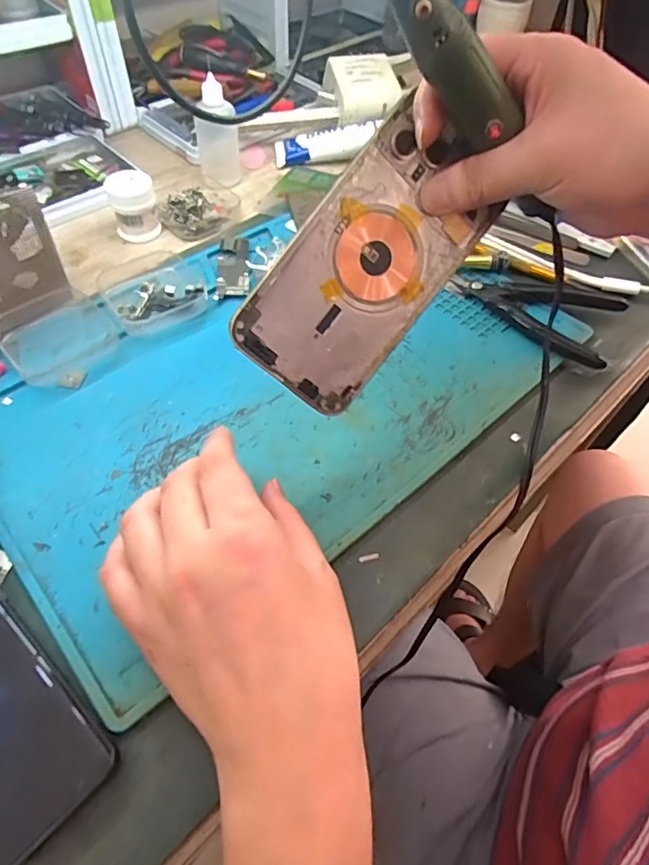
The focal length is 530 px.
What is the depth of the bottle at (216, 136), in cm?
44.8
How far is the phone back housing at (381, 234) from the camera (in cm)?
27.3
